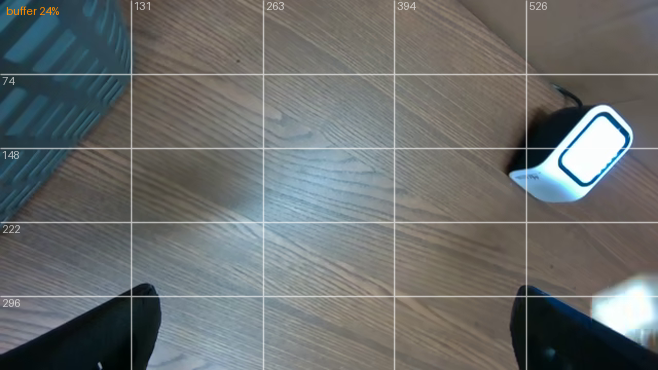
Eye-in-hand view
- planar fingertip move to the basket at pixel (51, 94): left 6 in, then up 1 in
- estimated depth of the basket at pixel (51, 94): 8 in
